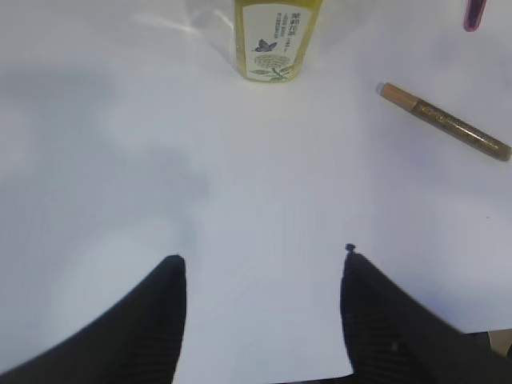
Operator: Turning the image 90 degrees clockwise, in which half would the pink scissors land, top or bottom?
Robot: bottom
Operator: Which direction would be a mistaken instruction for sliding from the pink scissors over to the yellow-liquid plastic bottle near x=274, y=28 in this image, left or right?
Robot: right
